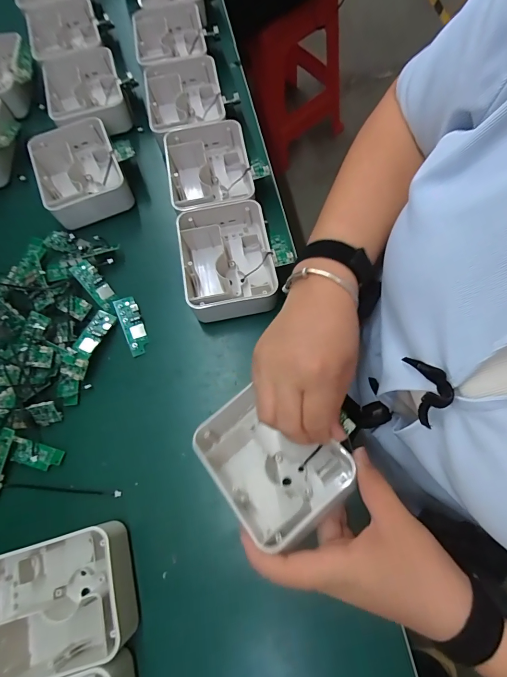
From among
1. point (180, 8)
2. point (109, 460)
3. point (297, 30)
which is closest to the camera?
point (109, 460)

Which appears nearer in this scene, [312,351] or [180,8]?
[312,351]

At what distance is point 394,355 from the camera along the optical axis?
10.53 inches

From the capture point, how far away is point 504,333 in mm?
185

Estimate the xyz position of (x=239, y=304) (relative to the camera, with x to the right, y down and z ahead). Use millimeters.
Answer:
(-13, -35, 369)

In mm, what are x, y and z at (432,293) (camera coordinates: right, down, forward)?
(124, -31, 236)

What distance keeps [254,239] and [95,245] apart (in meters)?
0.20

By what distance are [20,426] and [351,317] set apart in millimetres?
363

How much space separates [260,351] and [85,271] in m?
0.26

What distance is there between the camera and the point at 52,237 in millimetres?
449

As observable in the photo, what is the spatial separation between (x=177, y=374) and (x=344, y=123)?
4.594ft

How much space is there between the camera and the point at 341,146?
1396mm

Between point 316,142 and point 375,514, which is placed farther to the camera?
point 316,142

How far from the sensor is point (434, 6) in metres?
1.50

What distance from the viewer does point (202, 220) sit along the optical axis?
421 mm

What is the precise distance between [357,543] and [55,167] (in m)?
0.56

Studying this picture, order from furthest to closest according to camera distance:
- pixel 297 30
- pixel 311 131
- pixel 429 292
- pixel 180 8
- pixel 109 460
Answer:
1. pixel 311 131
2. pixel 297 30
3. pixel 180 8
4. pixel 109 460
5. pixel 429 292

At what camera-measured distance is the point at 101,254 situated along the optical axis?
0.43m

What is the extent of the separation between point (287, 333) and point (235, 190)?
0.868 feet

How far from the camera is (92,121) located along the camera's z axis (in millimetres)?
473

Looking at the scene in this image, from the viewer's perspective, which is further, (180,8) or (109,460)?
(180,8)

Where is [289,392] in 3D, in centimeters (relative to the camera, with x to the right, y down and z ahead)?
(2.7, 4.0, 25.3)

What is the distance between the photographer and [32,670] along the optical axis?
300 mm
